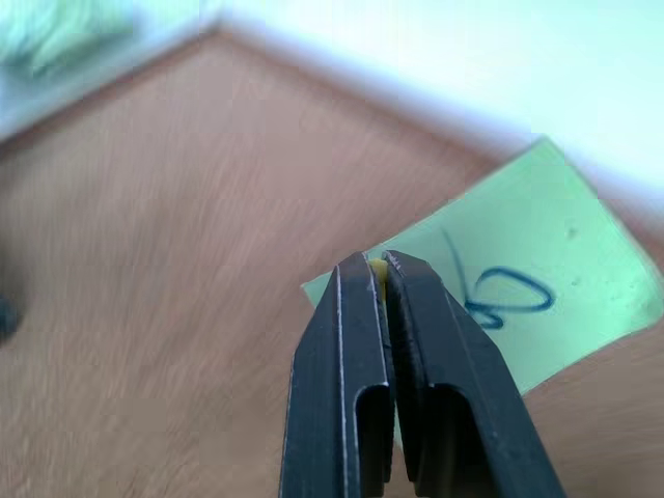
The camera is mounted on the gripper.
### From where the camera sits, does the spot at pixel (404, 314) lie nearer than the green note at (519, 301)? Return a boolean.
true

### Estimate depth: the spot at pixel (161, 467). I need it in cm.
Roughly 12.1 cm from the viewpoint.

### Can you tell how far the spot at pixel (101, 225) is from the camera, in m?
The depth is 0.185 m.

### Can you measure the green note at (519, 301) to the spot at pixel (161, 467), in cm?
Approximately 11.5 cm.

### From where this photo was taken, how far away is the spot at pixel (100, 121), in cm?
That's 23.4 cm.

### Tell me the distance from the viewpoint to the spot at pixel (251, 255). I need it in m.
It's 0.166 m away.

